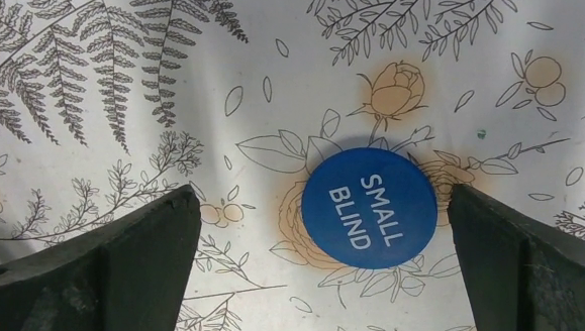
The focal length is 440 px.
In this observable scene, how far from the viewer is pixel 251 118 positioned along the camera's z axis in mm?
155

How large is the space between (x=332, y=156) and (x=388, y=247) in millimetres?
40

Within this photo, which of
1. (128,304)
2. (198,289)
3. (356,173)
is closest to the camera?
(128,304)

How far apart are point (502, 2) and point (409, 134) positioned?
49 mm

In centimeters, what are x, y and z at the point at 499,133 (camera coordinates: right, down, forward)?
(6.7, -1.0, 13.6)

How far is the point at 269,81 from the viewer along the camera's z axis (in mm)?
147

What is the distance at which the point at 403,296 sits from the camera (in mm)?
173

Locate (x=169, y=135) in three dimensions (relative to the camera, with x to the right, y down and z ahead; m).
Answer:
(-0.045, -0.011, 0.166)

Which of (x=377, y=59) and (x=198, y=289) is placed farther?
(x=198, y=289)

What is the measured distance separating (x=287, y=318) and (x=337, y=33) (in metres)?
0.12

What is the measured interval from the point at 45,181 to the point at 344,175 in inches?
4.97

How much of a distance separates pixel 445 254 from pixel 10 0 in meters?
0.18

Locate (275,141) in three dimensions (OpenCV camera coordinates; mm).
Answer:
(-6, -9, 157)

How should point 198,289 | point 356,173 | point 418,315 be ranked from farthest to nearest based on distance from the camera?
point 198,289
point 418,315
point 356,173

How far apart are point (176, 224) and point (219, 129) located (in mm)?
42

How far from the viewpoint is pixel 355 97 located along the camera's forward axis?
14.2 cm

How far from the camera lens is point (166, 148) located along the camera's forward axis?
0.17 metres

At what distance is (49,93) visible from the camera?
171mm

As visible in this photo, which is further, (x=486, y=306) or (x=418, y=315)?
(x=418, y=315)

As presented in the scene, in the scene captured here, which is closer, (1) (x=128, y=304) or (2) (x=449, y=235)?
(1) (x=128, y=304)

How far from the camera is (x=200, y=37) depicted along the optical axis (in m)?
0.15

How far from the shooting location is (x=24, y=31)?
6.36 inches

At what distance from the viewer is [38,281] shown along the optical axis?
0.07 metres
